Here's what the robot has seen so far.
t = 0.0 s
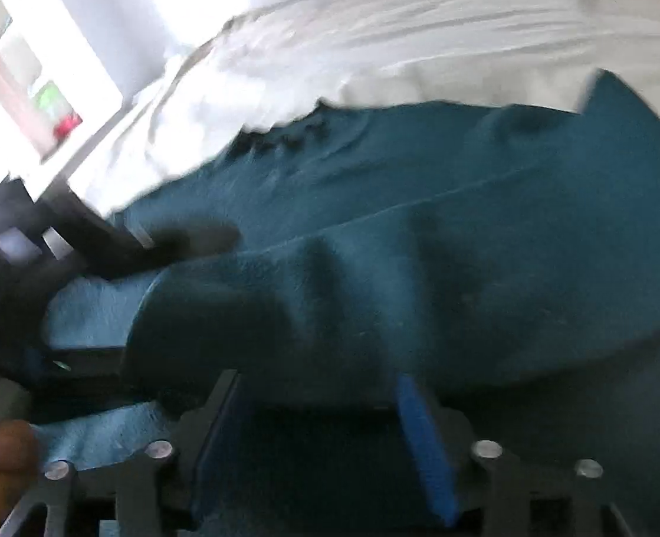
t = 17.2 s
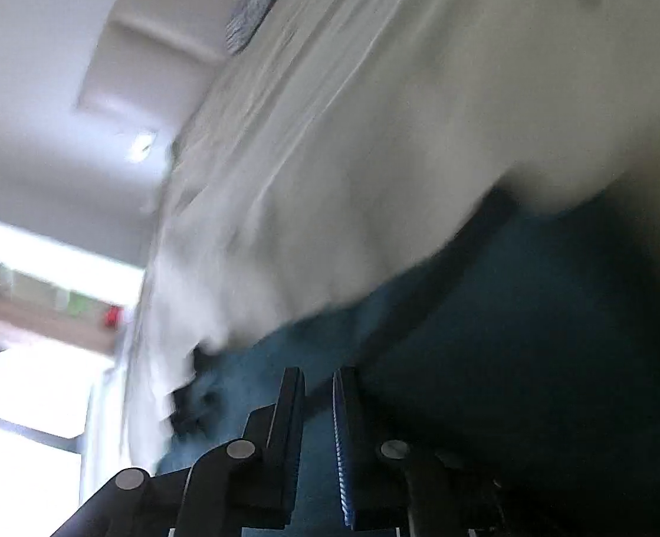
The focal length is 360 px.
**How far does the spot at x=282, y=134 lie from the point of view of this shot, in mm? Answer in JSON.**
{"value_mm": 371}

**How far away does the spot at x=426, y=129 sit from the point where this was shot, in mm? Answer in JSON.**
{"value_mm": 180}

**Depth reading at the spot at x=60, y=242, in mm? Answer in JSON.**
{"value_mm": 1998}

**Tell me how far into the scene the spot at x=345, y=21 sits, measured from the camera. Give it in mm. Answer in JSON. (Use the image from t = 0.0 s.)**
{"value_mm": 868}

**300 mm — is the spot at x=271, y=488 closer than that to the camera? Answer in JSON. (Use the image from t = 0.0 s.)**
{"value": true}

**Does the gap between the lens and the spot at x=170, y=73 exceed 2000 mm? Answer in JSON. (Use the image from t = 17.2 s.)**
{"value": false}

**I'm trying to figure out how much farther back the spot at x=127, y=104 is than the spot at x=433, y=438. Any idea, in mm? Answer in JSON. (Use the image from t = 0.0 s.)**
{"value_mm": 2020}

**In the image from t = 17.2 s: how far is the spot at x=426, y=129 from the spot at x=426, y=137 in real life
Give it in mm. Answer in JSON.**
{"value_mm": 5}

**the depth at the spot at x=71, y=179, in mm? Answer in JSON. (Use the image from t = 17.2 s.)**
{"value_mm": 2115}

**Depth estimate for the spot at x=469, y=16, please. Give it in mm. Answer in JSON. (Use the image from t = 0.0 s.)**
{"value_mm": 595}

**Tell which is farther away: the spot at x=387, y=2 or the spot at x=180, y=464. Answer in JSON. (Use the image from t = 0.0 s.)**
{"value": "spot at x=387, y=2"}

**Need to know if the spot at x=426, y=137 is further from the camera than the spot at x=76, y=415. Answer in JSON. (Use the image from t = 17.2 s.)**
{"value": false}

